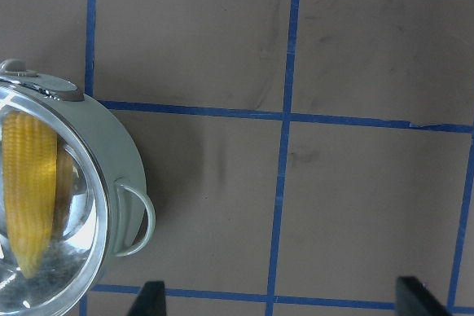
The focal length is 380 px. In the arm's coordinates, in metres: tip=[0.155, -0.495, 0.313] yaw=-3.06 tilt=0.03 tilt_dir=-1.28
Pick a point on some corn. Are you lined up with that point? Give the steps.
Corn: pixel (29, 142)
Spot straight below the gripper: (261, 177)
Offset right in the picture ~ -0.231 m
Offset up in the picture ~ 0.052 m
Picture right, in the arm's axes = (cos(yaw), sin(yaw)) = (cos(-3.06), sin(-3.06)) = (-0.997, -0.082)
Picture up, in the arm's axes = (-sin(yaw), cos(yaw)) = (0.082, -0.997)
Move = offset right * picture right + offset up * picture up = -0.231 * (-0.997, -0.082) + 0.052 * (0.082, -0.997) = (0.235, -0.033) m
New position = tip + move = (0.155, -0.495) + (0.235, -0.033) = (0.390, -0.528) m
Distance to move = sqrt(0.235**2 + (-0.033)**2) = 0.237 m
Lined up (within 0.02 m)? 0.237 >= 0.02, so no
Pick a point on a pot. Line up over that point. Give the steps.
Pot: pixel (69, 204)
Spot straight below the gripper: (261, 177)
Offset right in the picture ~ -0.208 m
Offset up in the picture ~ -0.017 m
Picture right, in the arm's axes = (cos(yaw), sin(yaw)) = (cos(-3.06), sin(-3.06)) = (-0.997, -0.082)
Picture up, in the arm's axes = (-sin(yaw), cos(yaw)) = (0.082, -0.997)
Move = offset right * picture right + offset up * picture up = -0.208 * (-0.997, -0.082) + (-0.017) * (0.082, -0.997) = (0.206, 0.034) m
New position = tip + move = (0.155, -0.495) + (0.206, 0.034) = (0.361, -0.461) m
Distance to move = sqrt(0.206**2 + 0.034**2) = 0.209 m
Lined up to begin with (within 0.02 m)? 0.209 >= 0.02, so no
